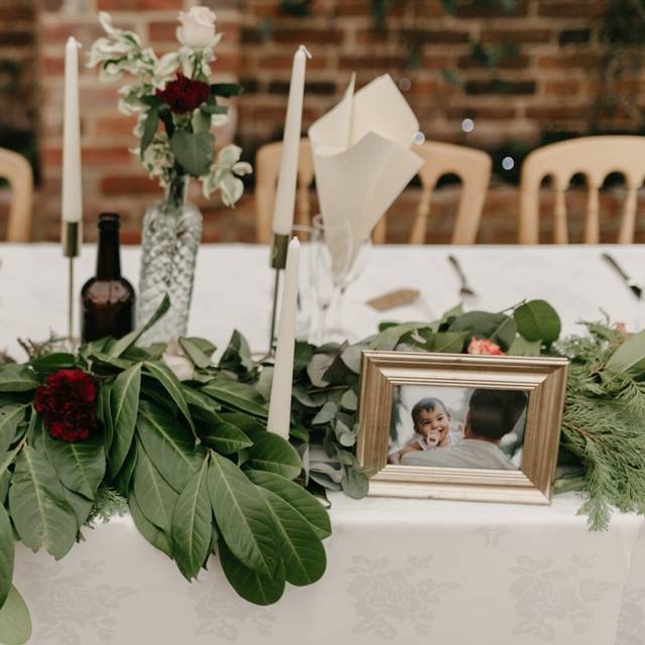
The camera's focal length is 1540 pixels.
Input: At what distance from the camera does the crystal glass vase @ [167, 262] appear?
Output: roughly 1.89 meters
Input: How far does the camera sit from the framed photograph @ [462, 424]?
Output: roughly 1.61 meters
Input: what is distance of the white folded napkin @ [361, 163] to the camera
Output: roughly 1.84 meters
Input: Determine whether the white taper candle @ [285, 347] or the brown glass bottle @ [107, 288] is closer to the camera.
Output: the white taper candle
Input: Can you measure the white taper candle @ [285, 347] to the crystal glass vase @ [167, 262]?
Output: roughly 0.36 meters
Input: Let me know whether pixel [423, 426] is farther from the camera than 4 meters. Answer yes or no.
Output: no
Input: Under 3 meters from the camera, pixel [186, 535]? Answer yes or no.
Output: yes
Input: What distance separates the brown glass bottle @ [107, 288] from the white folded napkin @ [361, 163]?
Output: roughly 0.34 meters
